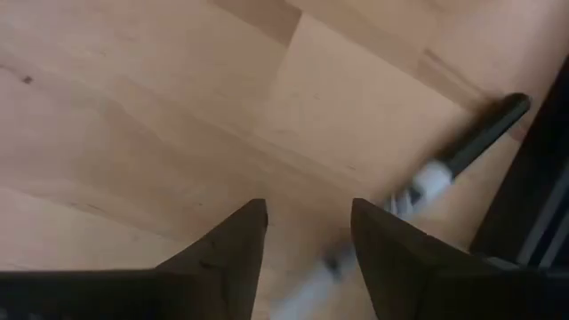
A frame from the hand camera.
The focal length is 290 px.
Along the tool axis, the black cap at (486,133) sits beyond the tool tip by 1.3cm.
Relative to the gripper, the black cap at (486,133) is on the right.
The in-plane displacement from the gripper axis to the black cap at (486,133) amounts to 7.0cm to the right and 2.7cm up.
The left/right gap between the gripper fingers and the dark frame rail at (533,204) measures 8.8cm to the right.
